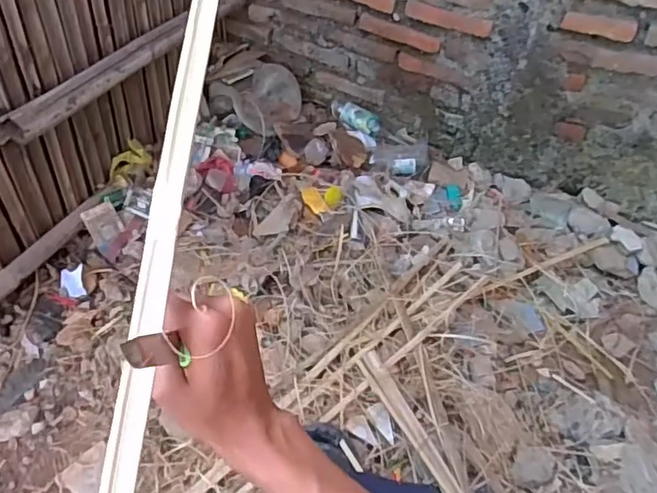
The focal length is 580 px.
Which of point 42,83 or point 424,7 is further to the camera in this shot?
point 424,7

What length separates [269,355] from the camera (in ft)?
3.885

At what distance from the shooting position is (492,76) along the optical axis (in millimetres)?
1425

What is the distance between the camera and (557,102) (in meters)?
1.423

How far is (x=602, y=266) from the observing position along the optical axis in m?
1.457

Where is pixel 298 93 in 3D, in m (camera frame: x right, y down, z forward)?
(-0.092, -0.445, 1.646)

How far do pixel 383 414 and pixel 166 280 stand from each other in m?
0.835

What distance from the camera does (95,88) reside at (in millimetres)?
1156

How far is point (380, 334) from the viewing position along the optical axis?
1220mm

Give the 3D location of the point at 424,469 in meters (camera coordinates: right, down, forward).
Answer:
(0.160, 0.380, 1.074)

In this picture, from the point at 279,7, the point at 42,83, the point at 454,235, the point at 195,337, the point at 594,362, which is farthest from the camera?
the point at 279,7

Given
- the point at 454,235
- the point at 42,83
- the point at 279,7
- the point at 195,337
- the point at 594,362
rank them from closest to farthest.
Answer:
1. the point at 195,337
2. the point at 42,83
3. the point at 594,362
4. the point at 454,235
5. the point at 279,7

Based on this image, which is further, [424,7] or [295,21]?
[295,21]

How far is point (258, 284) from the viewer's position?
4.185 ft

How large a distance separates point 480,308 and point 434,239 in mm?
203

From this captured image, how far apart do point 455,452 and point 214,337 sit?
817mm

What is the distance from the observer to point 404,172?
1.585 m

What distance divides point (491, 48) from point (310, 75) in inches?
20.94

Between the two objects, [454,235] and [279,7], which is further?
[279,7]

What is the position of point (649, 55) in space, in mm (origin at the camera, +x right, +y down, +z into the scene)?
(696, -423, 1305)

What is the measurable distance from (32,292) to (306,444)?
103.4 cm

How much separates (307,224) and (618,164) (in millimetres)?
778

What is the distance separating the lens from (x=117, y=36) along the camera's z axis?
4.096 ft
